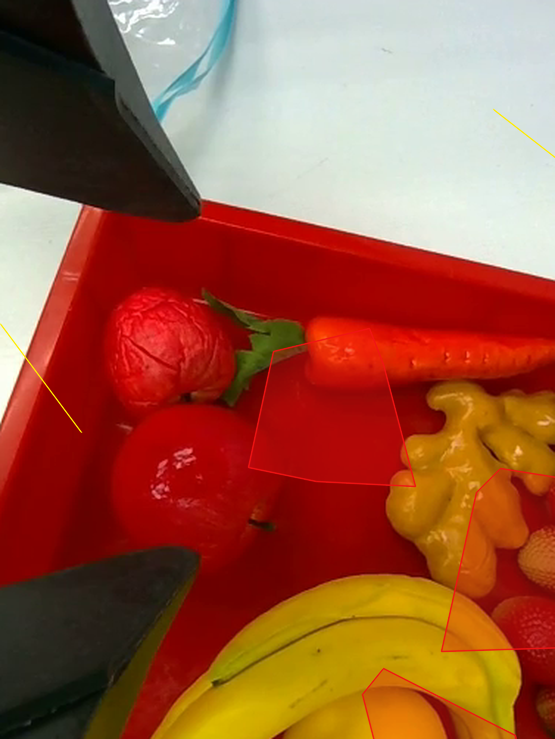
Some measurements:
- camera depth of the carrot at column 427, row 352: 30.4 centimetres
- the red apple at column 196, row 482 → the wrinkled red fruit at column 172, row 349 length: 6.4 centimetres
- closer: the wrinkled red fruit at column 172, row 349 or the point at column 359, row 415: the wrinkled red fruit at column 172, row 349
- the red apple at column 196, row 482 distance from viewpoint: 25.5 centimetres
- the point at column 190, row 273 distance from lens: 32.3 centimetres
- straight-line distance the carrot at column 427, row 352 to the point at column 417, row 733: 17.5 centimetres
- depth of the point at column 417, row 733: 22.6 centimetres
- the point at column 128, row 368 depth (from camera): 27.5 centimetres
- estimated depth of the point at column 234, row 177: 39.5 centimetres
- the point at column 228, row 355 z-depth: 29.6 centimetres
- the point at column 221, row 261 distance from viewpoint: 31.1 centimetres
